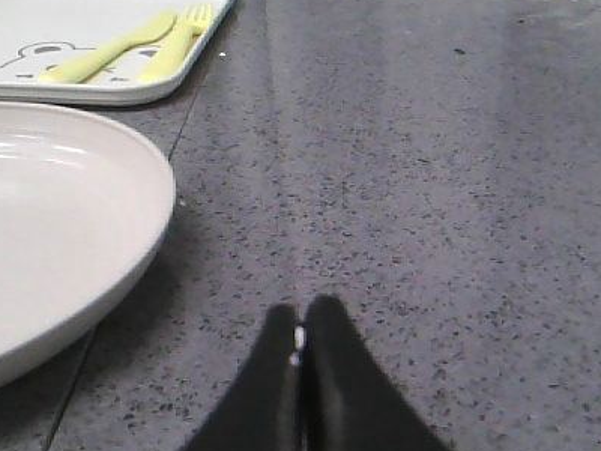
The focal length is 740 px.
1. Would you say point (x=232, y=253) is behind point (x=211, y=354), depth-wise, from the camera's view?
Yes.
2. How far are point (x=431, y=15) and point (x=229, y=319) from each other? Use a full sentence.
A straight line from point (x=431, y=15) to point (x=229, y=319) would be 0.404 m long.
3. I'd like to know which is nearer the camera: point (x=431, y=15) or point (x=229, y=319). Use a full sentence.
Comparing point (x=431, y=15) and point (x=229, y=319), the smaller distance from the camera belongs to point (x=229, y=319).
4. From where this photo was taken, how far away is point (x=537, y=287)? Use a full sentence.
The camera is separated from point (x=537, y=287) by 0.271 m.
